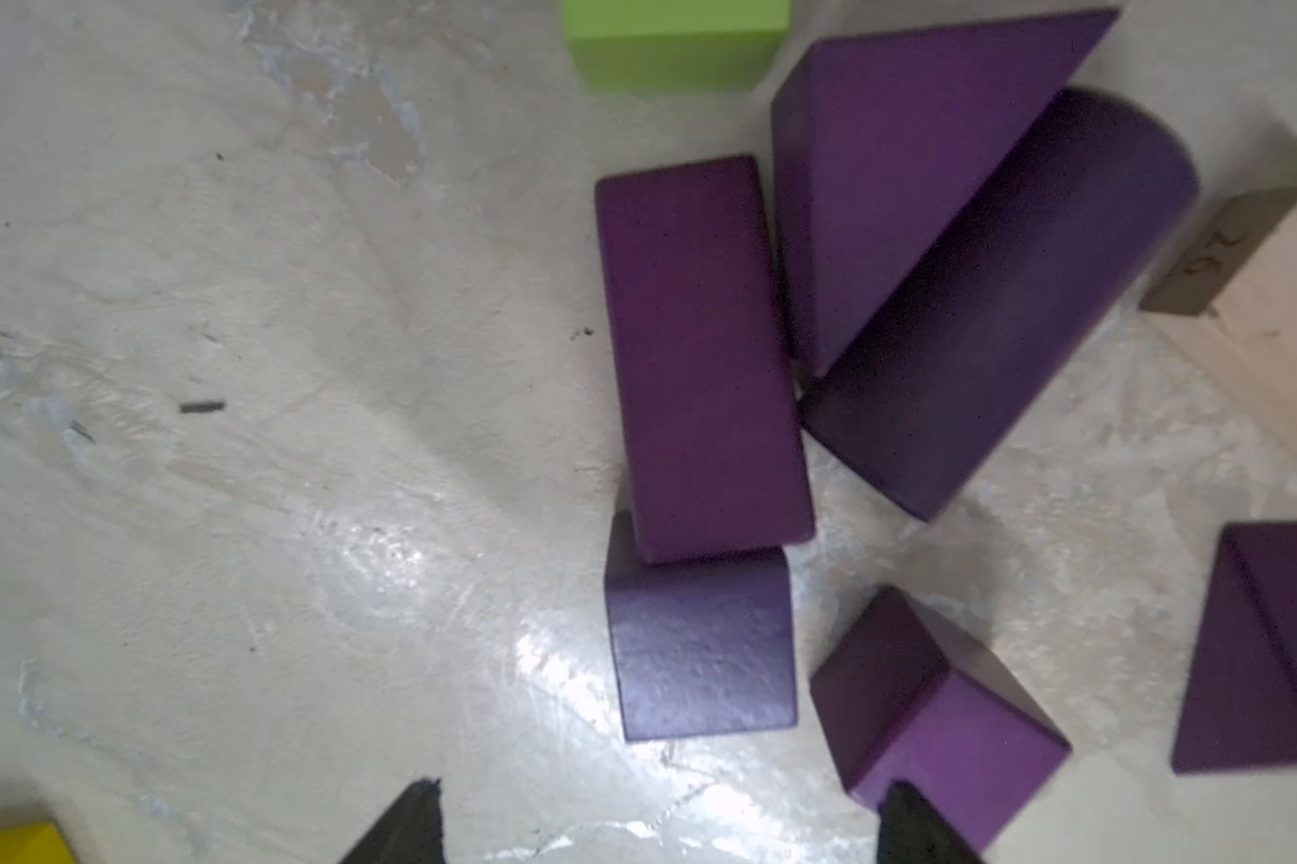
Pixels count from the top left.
- As the camera sees it, on which side, left or right, is the cube at pixel <922, 723> free to be touched without a sideways swipe also catching the purple brick at pixel <722, 496>?
= right
- Suppose a haze effect is added that grows stronger toward the top of the picture; which of the purple brick at pixel <722, 496> or the cube at pixel <922, 723> looks hazier?
= the purple brick
- If the cube at pixel <922, 723> and the purple bar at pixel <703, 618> swapped places, would the cube at pixel <922, 723> end up farther right in the picture?
= no
- Scrolling through this picture from its upper end, which of the cube at pixel <922, 723> or the purple brick at pixel <722, 496> do you come across first?
= the purple brick
